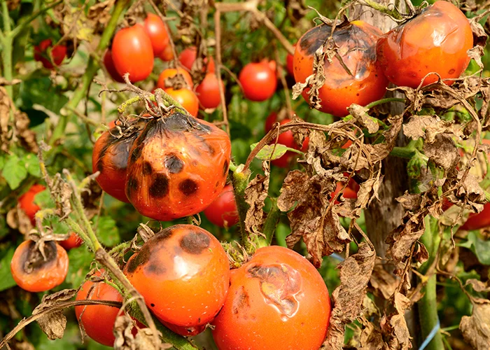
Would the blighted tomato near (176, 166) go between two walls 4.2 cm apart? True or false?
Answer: false
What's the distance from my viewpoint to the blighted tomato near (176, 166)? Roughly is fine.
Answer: ~48 cm
